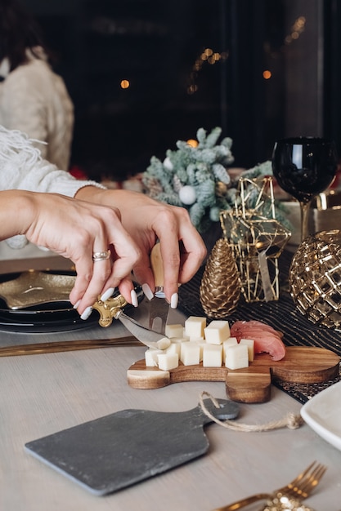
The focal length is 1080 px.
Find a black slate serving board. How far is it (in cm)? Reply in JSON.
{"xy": [127, 445], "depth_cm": 120.7}
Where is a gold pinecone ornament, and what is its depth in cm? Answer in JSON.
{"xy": [220, 282], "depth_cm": 160.1}
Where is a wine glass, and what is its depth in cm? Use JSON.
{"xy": [304, 170], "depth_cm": 168.5}
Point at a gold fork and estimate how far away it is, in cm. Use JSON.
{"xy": [289, 490], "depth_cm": 113.7}
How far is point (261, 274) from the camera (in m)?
1.682
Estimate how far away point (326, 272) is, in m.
1.527
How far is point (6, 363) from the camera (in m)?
1.449
